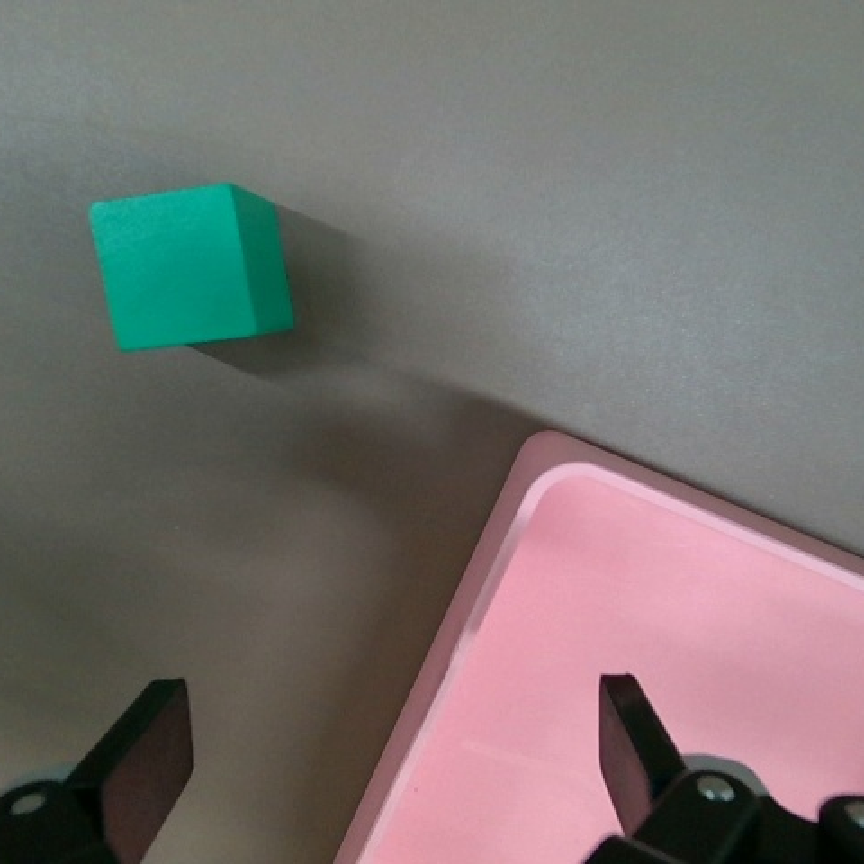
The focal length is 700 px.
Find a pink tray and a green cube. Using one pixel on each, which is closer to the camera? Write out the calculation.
Pink tray: at (791, 657), depth ≈ 28.7 cm
Green cube: at (191, 256), depth ≈ 22.1 cm
Comparison: 22.1 < 28.7
Closer to the camera: green cube
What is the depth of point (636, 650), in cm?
29.0
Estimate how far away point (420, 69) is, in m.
0.251
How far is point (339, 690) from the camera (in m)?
0.301
